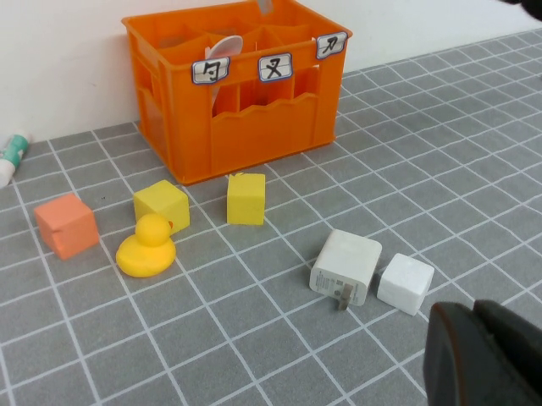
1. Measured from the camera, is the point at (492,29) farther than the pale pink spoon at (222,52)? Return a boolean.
true
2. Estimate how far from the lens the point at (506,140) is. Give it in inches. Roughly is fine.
It's roughly 24 in from the lens.
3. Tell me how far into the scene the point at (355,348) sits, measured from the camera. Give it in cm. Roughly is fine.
Its depth is about 38 cm.
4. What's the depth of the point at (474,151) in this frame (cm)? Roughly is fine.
Roughly 60 cm from the viewpoint.
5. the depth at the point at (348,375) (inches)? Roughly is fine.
14 in, roughly.
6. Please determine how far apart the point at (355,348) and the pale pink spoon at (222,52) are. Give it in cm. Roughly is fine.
My estimate is 28 cm.
